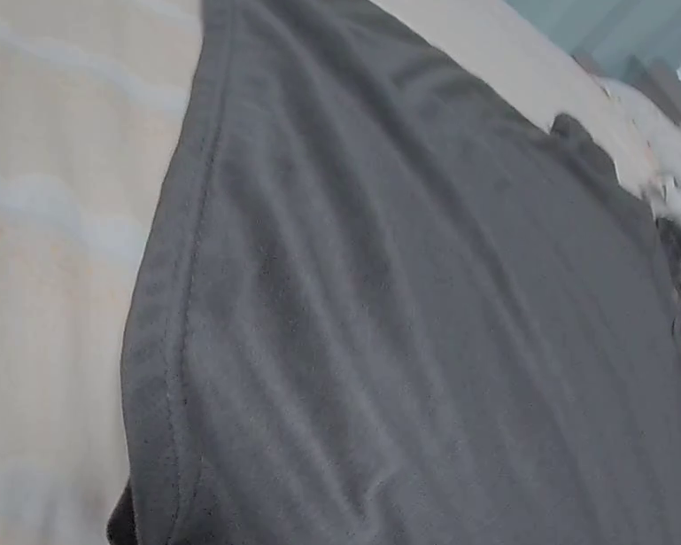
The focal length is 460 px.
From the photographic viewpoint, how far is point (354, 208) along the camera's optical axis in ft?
0.640

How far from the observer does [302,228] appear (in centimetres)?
17.1

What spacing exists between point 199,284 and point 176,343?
0.022 metres

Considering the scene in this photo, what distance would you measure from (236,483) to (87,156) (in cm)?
11.2

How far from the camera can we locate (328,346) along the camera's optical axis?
15.5 centimetres

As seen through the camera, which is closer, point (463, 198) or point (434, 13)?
point (463, 198)

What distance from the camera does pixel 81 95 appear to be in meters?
0.145

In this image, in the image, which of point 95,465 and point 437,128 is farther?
point 437,128

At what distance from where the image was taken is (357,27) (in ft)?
0.977

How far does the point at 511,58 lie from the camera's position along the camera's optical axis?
670mm

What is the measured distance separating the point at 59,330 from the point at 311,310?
82 mm

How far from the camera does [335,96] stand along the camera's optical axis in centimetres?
23.2

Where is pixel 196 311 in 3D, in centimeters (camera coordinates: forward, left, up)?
(12.7, 4.0, -1.1)

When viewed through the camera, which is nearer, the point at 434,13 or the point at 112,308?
the point at 112,308

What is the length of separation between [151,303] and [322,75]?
0.167 m

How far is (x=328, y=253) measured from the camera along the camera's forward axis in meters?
0.175

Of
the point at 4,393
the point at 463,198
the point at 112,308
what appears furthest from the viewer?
the point at 463,198

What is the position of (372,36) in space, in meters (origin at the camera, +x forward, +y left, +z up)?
(0.302, -0.029, 0.153)

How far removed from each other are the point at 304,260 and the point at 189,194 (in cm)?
4.6

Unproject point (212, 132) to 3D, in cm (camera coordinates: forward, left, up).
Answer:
(16.6, 4.4, 5.3)

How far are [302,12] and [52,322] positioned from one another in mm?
234

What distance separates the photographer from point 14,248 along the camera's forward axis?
0.100 metres

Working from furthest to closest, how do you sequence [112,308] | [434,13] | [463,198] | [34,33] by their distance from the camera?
1. [434,13]
2. [463,198]
3. [34,33]
4. [112,308]
